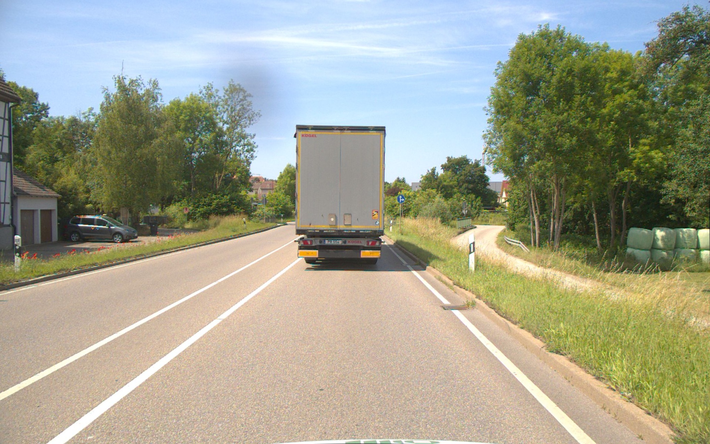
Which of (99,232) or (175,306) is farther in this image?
(99,232)

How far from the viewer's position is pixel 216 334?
7.81 m

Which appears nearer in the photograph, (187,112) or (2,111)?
(2,111)

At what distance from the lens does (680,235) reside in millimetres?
38200

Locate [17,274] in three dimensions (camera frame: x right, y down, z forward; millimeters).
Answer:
(-7683, 1189, 13358)

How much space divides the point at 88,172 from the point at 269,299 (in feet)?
144

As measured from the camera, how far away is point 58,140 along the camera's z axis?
65.3 meters

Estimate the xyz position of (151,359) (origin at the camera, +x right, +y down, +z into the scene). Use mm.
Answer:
(-2293, 1466, 6534)

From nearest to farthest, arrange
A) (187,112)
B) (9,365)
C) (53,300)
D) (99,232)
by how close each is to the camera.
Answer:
(9,365) → (53,300) → (99,232) → (187,112)

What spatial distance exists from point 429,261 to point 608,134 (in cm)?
2451

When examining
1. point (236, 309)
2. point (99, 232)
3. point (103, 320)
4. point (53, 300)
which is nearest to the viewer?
point (103, 320)

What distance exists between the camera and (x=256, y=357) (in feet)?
21.8

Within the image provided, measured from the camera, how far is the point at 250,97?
237 feet

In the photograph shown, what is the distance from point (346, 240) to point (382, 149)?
451 cm

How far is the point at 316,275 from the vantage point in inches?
633

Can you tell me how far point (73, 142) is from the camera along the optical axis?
6778 centimetres

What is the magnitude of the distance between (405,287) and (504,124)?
73.4 ft

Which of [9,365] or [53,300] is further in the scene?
[53,300]

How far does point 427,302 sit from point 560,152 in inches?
960

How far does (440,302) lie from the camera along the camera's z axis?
35.9 feet

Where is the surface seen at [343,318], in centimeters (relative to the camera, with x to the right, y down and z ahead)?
(-26, 146, 912)

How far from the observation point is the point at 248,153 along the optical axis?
75.5 meters

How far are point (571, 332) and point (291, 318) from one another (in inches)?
164
